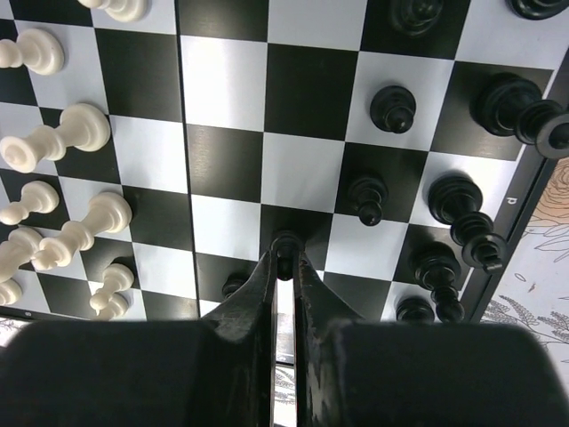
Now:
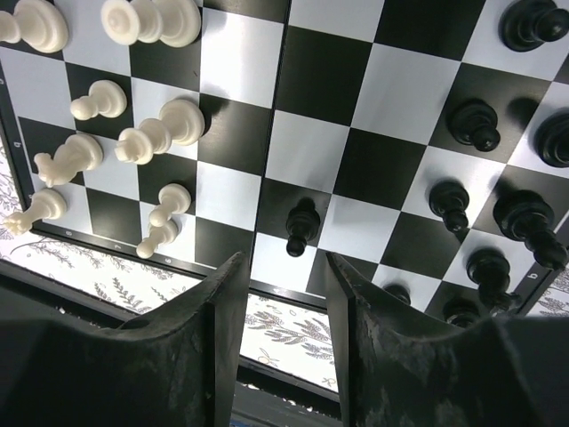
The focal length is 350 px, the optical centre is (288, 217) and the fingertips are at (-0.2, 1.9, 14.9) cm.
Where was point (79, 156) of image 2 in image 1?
[20, 250]
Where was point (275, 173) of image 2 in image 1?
[203, 248]
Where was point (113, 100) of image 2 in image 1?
[43, 199]
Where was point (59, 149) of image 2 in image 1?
[1, 246]
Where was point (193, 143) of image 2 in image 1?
[124, 228]
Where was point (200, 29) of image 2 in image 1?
[110, 132]
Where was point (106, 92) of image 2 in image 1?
[35, 193]
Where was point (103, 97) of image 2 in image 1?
[33, 199]
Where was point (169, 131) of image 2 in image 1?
[89, 229]
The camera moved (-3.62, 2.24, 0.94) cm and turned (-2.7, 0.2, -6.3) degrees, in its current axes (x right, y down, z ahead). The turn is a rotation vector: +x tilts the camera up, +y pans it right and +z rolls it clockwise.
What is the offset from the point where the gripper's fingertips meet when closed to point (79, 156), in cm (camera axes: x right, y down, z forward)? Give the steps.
Same point in image 1: (20, 250)
Lens distortion: small
Corrected for the turn = (20, 250) rotated by (2.7, -0.2, 6.3) degrees = (17, 204)
Parallax in x = 17 - 79 = -62 px
Pixels from centre = 17 - 288 = -271 px
Depth = (focal length × move right - pixels from centre × move ahead) / parallax = (350 × (-3.62) - (-271) × 0.94) / (-62) = (-1267 - (-254.74)) / (-62) = -1012.26 / (-62) = 16.3 cm
Right of the camera = (x - centre x) × depth / focal length = (79 - 288) × 16.3 / 350 = -9.7 cm
Down from the camera = (y - centre y) × depth / focal length = (156 - 217) × 16.3 / 350 = -2.8 cm
Offset = (right, down, depth) - fingertips = (-9.7, -2.8, 16.3) - (-0.2, 1.9, 14.9) = (-9.5, -4.7, 1.4) cm
If I closed now, would that point be between the fingertips? no
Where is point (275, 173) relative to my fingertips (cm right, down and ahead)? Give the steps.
Same point in image 1: (203, 248)
Lens distortion: small
Corrected for the turn = (203, 248) rotated by (2.7, -0.2, 6.3) degrees = (200, 222)
Parallax in x = 200 - 275 = -75 px
Pixels from centre = 200 - 288 = -88 px
Depth = (focal length × move right - pixels from centre × move ahead) / parallax = (350 × (-3.62) - (-88) × 0.94) / (-75) = (-1267 - (-82.72)) / (-75) = -1184.28 / (-75) = 15.8 cm
Right of the camera = (x - centre x) × depth / focal length = (275 - 288) × 15.8 / 350 = -0.6 cm
Down from the camera = (y - centre y) × depth / focal length = (173 - 217) × 15.8 / 350 = -2.0 cm
Offset = (right, down, depth) - fingertips = (-0.6, -2.0, 15.8) - (-0.2, 1.9, 14.9) = (-0.4, -3.9, 0.9) cm
If I closed now, would that point be between the fingertips? no
